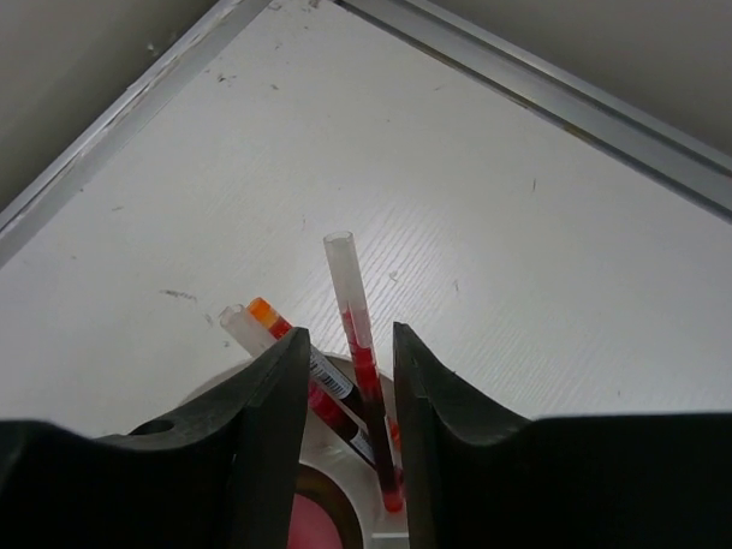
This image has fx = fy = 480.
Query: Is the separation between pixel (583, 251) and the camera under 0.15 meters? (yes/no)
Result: no
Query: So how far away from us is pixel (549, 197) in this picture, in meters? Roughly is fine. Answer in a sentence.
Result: I'd say 0.33 meters.
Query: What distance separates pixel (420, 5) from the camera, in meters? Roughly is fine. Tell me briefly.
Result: Looks like 0.40 meters.
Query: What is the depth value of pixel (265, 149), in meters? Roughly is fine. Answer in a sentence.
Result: It's roughly 0.35 meters from the lens.
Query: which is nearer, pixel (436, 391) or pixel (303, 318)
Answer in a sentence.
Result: It looks like pixel (436, 391) is nearer.
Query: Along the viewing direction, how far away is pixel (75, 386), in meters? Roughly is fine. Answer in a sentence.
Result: That's 0.31 meters.
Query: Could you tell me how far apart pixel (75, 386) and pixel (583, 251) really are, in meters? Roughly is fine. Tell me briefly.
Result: Around 0.35 meters.
